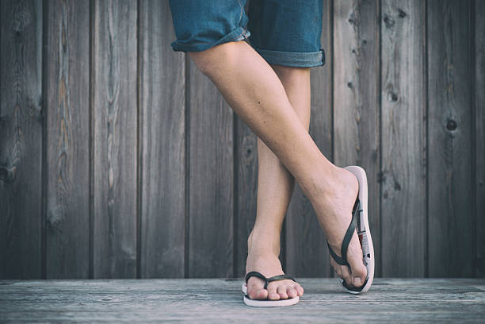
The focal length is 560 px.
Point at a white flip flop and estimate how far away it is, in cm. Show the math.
Location: (362, 233)
Edge pixels: (357, 292), (359, 167)
Apparent size = √((359 - 357)² + (292 - 167)²) = 125 px
Physical size ≈ 27.7 cm
Depth = focal length × physical size / apparent size = 560 × 27.7 / 125 = 124.1 cm
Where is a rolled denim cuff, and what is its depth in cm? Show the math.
Location: (204, 46)
Edge pixels: (173, 49), (249, 32)
Apparent size = √((249 - 173)² + (49 - 32)²) = 78 px
Physical size ≈ 15.1 cm
Depth = focal length × physical size / apparent size = 560 × 15.1 / 78 = 108.4 cm
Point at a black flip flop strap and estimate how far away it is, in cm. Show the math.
Location: (346, 237)
Edge pixels: (337, 263), (358, 198)
Apparent size = √((358 - 337)² + (263 - 198)²) = 68 px
Physical size ≈ 14.5 cm
Depth = focal length × physical size / apparent size = 560 × 14.5 / 68 = 119.4 cm
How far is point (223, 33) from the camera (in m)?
1.083
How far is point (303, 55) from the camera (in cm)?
127.4
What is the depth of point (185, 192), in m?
1.578
